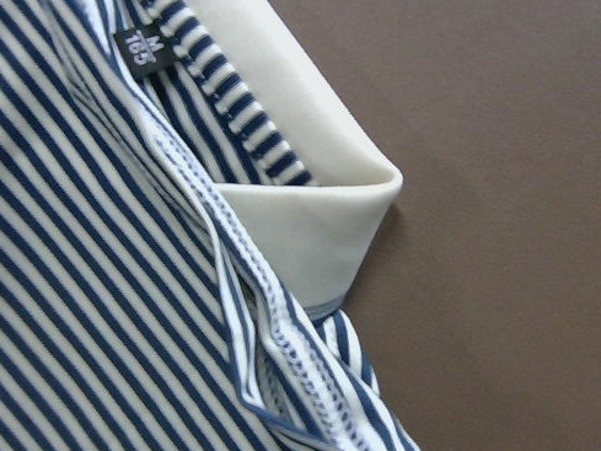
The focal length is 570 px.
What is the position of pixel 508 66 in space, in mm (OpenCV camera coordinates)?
(62, -48, 168)

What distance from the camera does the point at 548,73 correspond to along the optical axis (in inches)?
6.58

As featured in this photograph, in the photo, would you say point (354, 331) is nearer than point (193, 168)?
No

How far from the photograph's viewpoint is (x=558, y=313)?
165mm

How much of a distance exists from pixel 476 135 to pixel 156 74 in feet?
0.31

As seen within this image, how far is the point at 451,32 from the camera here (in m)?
0.17

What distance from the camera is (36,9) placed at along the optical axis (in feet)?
0.52

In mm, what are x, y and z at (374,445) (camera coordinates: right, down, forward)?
(19, 57, 150)

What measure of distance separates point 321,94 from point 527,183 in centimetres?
6.7

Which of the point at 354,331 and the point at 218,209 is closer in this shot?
the point at 218,209

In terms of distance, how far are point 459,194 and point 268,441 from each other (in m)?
0.09

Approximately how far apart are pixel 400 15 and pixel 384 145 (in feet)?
0.13

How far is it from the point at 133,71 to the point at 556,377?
0.15 metres

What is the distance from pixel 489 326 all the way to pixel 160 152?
105 millimetres

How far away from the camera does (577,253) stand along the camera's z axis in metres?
0.17

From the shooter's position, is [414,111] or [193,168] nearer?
[193,168]

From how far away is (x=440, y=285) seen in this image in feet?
0.55

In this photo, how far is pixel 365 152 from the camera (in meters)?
0.15

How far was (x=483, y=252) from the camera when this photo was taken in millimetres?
167

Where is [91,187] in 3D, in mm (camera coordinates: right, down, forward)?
(-58, -11, 160)

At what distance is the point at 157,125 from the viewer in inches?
5.71
